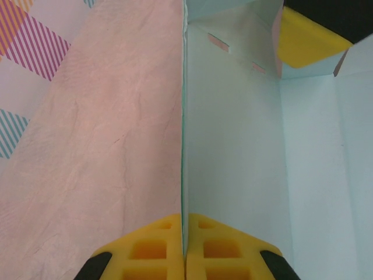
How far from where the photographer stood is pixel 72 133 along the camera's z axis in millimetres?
354

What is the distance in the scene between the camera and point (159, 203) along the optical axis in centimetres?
23.6

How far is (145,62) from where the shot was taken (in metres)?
0.318

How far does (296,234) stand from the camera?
0.546 ft

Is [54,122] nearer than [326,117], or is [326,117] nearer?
[326,117]

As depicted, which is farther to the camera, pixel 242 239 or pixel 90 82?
pixel 90 82

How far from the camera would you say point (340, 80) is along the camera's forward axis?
0.579ft

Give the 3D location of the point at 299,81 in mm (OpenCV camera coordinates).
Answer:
(98, -50, 191)

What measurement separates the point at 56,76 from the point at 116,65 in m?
0.169

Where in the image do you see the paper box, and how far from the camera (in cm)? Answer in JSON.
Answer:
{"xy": [233, 146], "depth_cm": 15.1}

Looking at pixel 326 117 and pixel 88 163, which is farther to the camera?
pixel 88 163

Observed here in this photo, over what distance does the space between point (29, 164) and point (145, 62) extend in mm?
270

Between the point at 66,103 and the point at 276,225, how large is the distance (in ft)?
1.227

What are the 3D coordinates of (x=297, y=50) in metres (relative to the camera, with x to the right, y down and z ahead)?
(0.060, -0.047, 0.120)

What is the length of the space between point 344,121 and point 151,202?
7.41 inches

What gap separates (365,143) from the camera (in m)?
0.160

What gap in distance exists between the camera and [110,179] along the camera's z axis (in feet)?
0.926

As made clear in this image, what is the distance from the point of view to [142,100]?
298 mm
